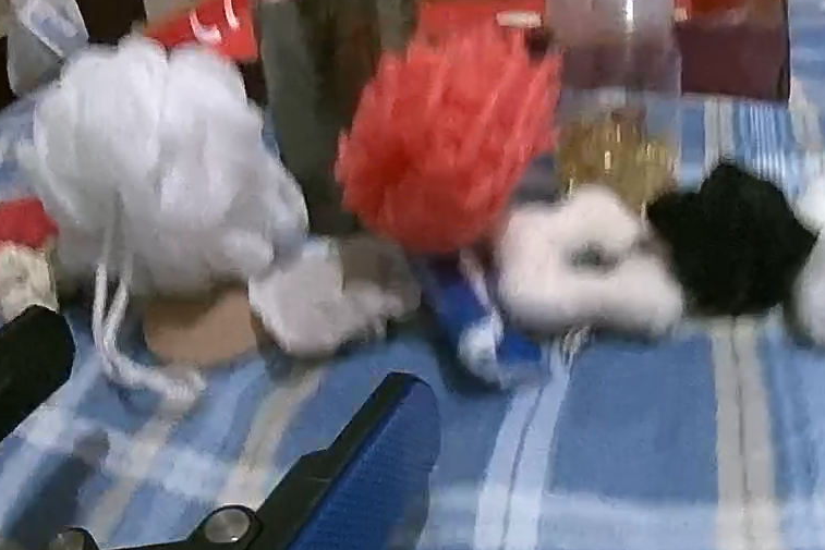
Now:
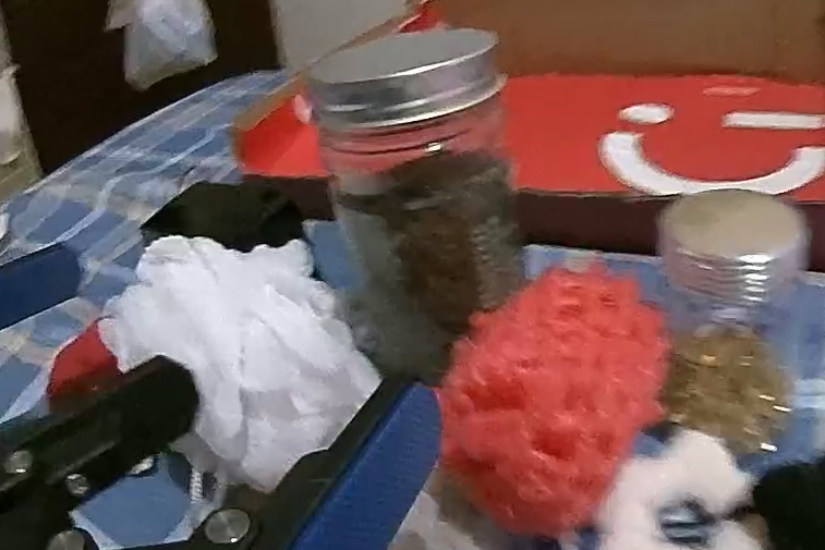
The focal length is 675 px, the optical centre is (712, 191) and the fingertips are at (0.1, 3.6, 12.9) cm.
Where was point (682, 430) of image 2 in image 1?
[575, 189]
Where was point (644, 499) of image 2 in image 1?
[545, 238]
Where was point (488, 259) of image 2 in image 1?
[390, 28]
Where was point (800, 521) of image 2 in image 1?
[697, 220]
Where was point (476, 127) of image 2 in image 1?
out of view
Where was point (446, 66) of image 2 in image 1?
out of view
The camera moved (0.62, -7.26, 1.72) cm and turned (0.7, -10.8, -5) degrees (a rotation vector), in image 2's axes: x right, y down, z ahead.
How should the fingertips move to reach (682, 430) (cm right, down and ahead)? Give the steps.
Same point in image 1: (575, 189)
Lens distortion: small
With the camera's turn undone = (575, 189) rotated by (-0.7, 10.8, 5) degrees = (704, 191)
Shift in y = 191 − 430 = -239 px
Pixels from centre = 191 − 191 = 0 px
Depth = (focal length × move down − pixels from centre × move ahead) / shift = (675 × (-7.26) − 0 × 1.72) / (-239) = (-4900.5 − 0) / (-239) = -4900.5 / (-239) = 20.5 cm
Right of the camera ≈ -0.9 cm
Down from the camera ≈ 7.6 cm
Offset = (right, down, depth) − fingertips = (-0.9, 7.6, 20.5) − (0.1, 3.6, 12.9) = (-1.0, 4.0, 7.6) cm
If I closed now, would that point be between the fingertips? no
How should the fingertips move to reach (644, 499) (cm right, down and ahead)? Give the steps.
Same point in image 1: (545, 238)
Lens distortion: too large to triangulate
Estimated depth ≈ 17.1 cm
Right of the camera ≈ -1.9 cm
Down from the camera ≈ 8.5 cm
Offset = (right, down, depth) − fingertips = (-1.9, 8.5, 17.1) − (0.1, 3.6, 12.9) = (-2.0, 4.9, 4.2) cm
If I closed now, would that point be between the fingertips? no
